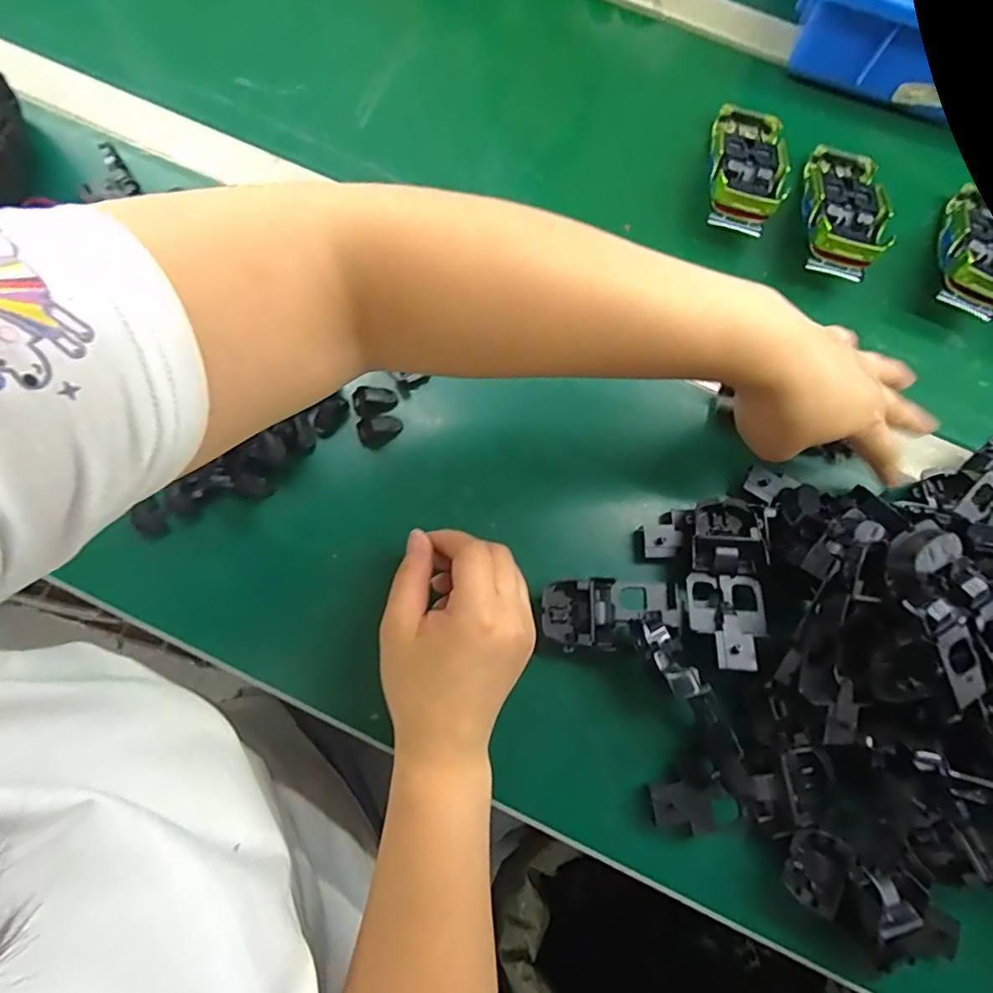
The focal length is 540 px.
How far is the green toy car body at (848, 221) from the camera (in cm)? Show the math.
Endpoints: (842, 150), (850, 281)
Physical size ≈ 10.1 cm
Size in the image = sqrt((850 - 842)^2 + (281 - 150)^2) = 131 px
Depth = focal length * physical size / size in the image = 540 * 10.1 / 131 = 41.6 cm
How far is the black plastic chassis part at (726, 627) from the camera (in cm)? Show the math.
Endpoints: (725, 575), (725, 670)
Physical size ≈ 5.6 cm
Size in the image = 670 - 575 = 95 px
Depth = focal length * physical size / size in the image = 540 * 5.6 / 95 = 31.8 cm
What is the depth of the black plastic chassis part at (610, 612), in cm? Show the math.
Endpoints: (539, 617), (681, 610)
Physical size ≈ 8.6 cm
Size in the image = sqrt((681 - 539)^2 + (617 - 610)^2) = 142 px
Depth = focal length * physical size / size in the image = 540 * 8.6 / 142 = 32.7 cm
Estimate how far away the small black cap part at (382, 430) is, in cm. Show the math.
Endpoints: (356, 428), (403, 428)
Physical size ≈ 3.1 cm
Size in the image = 403 - 356 = 47 px
Depth = focal length * physical size / size in the image = 540 * 3.1 / 47 = 35.6 cm
